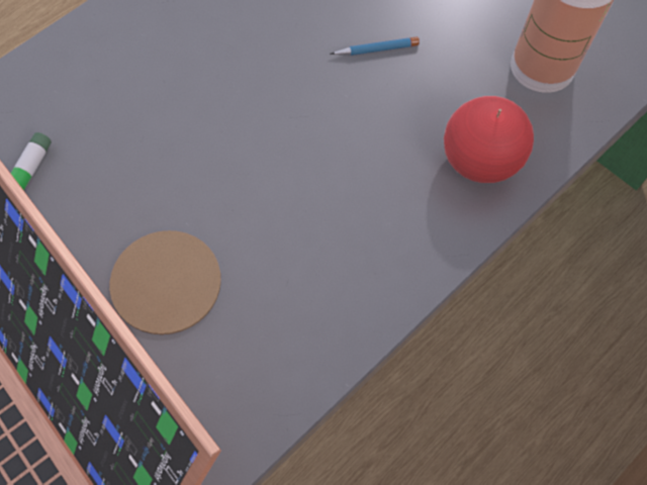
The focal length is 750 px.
how far is the spot at (575,43) from the coaster at (165,282) in real life
Round it. about 45cm
Find the distance between the pen at (379,46) and the camera. Round it. about 81cm
how far away is the spot at (221,297) from the pen at (379,46)
Round it. about 33cm
Please determine how far apart the spot at (378,216) and the spot at (602,162) are. Round it. about 107cm
Estimate, in the real 3D scene, the distance from the spot at (64,262) to the spot at (37,398). Round it. about 18cm
Is the spot at (602,162) nearer to the point the photo was taken from than the spot at (378,216)? no
